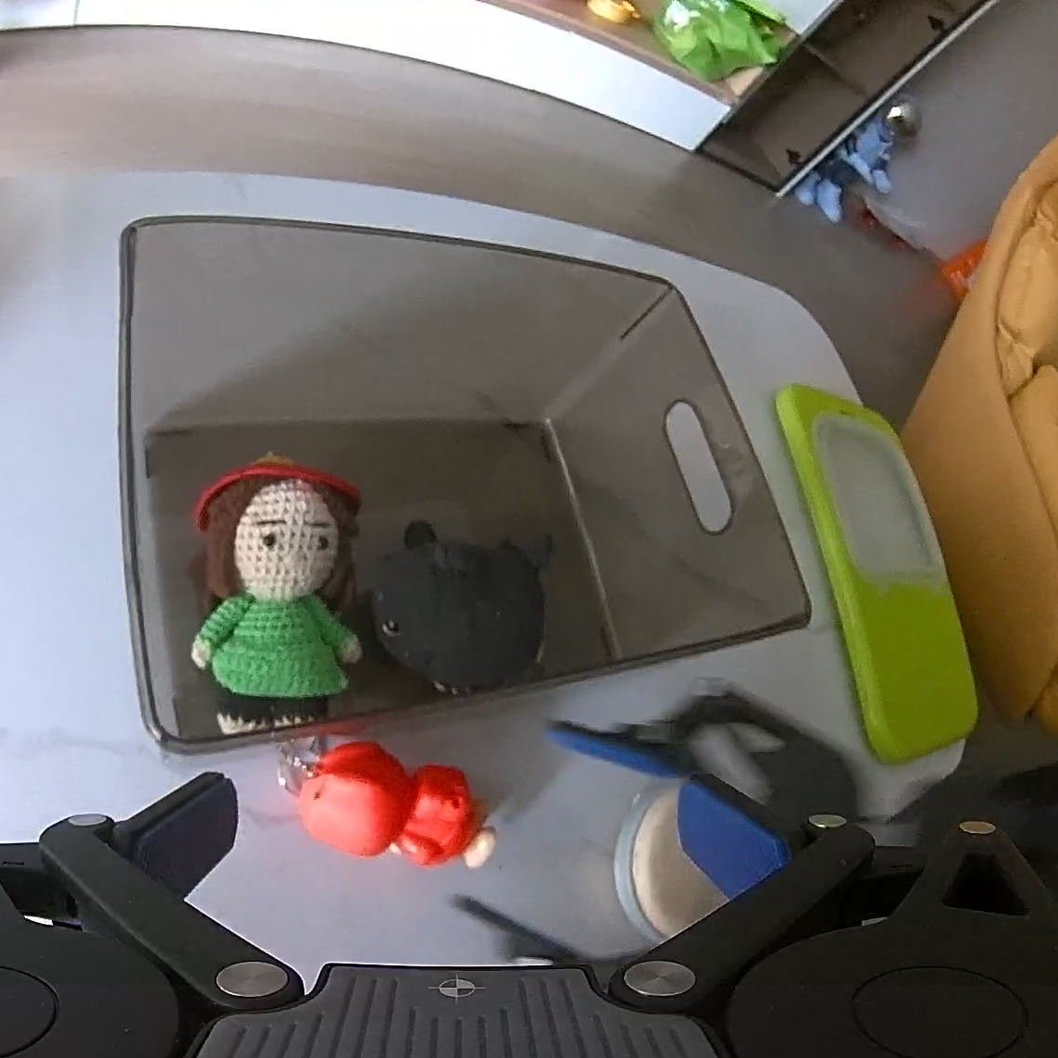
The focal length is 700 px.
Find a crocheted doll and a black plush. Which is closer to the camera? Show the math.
Crocheted doll: pixel (276, 524), depth ≈ 29.0 cm
Black plush: pixel (461, 612), depth ≈ 32.3 cm
Comparison: 29.0 < 32.3
Answer: crocheted doll
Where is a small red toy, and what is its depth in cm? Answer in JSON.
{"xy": [363, 803], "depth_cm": 28.6}
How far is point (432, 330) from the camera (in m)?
0.340
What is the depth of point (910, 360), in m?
1.834
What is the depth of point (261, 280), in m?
0.274
